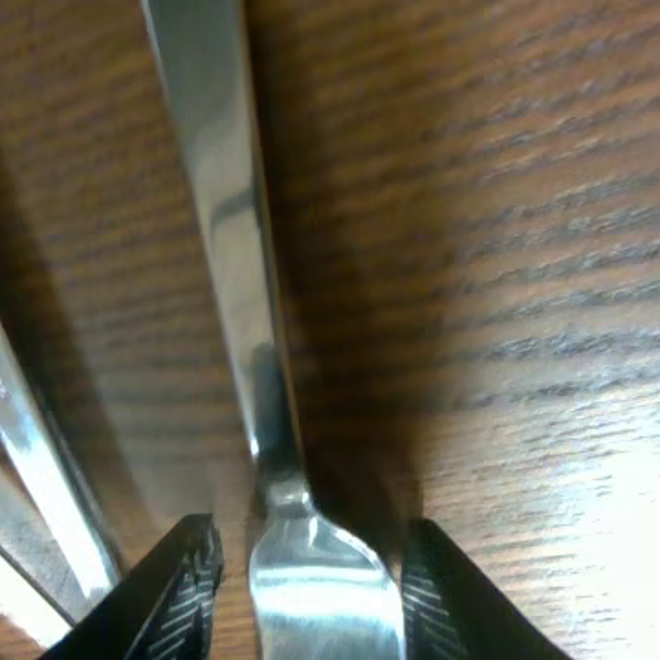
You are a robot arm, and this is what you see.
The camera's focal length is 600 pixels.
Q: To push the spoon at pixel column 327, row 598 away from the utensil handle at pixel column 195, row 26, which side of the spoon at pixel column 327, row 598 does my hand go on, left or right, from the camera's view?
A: left
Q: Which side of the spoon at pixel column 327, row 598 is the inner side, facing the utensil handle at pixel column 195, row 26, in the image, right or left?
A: left
